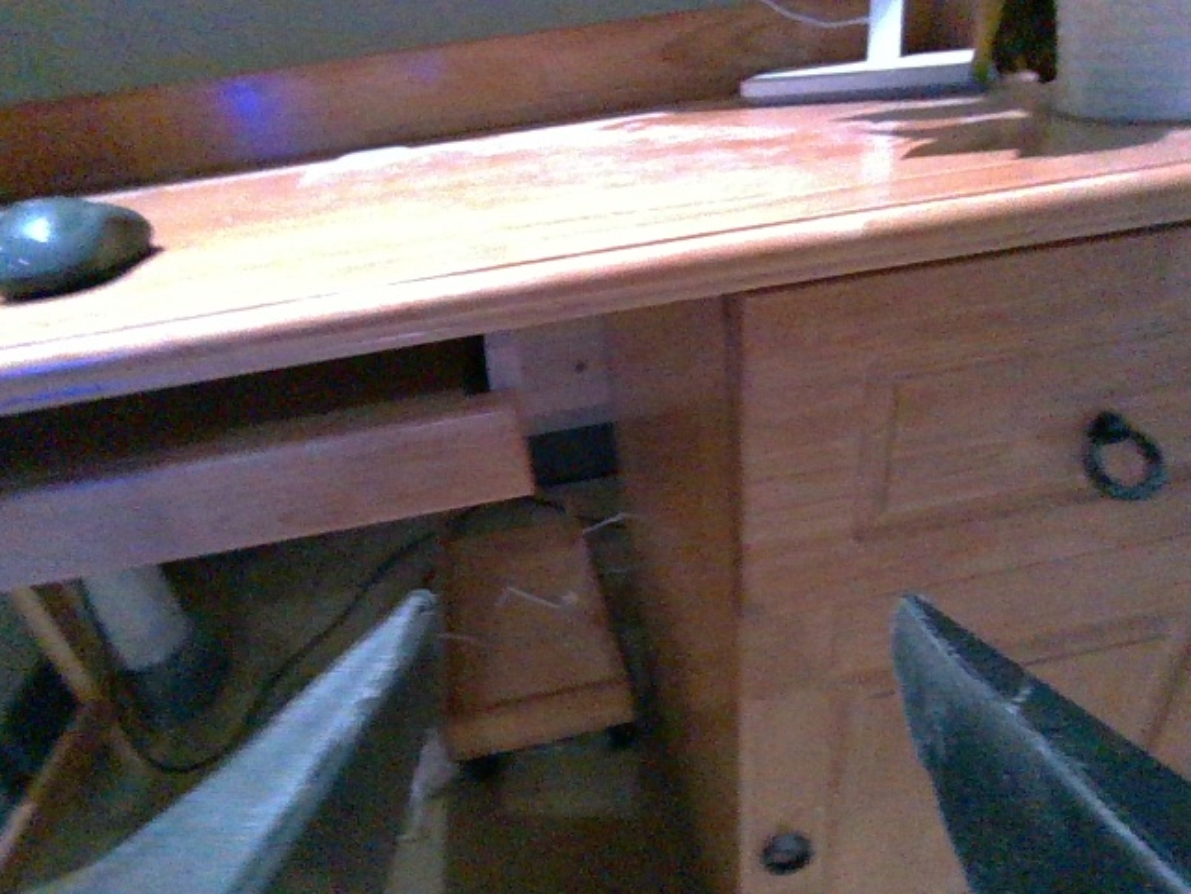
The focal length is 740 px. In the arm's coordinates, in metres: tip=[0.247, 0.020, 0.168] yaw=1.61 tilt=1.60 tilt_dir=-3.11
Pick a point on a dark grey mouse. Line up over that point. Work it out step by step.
Dark grey mouse: at (60, 243)
Where the gripper would land: (668, 703)
Gap right in the picture ~ -0.260 m
Gap up in the picture ~ 0.275 m
Picture right, in the arm's axes = (cos(yaw), sin(yaw)) = (cos(1.61), sin(1.61)) = (-0.039, 0.999)
Picture up, in the arm's axes = (-sin(yaw), cos(yaw)) = (-0.999, -0.039)
Move = gap right * picture right + gap up * picture up = -0.260 * (-0.039, 0.999) + 0.275 * (-0.999, -0.039) = (-0.265, -0.270) m
Target = tip + move = (0.247, 0.020) + (-0.265, -0.270) = (-0.018, -0.250) m
Length of the move = sqrt((-0.265)**2 + (-0.270)**2) = 0.378 m
Lined up already (within 0.02 m)? 0.378 >= 0.02, so no
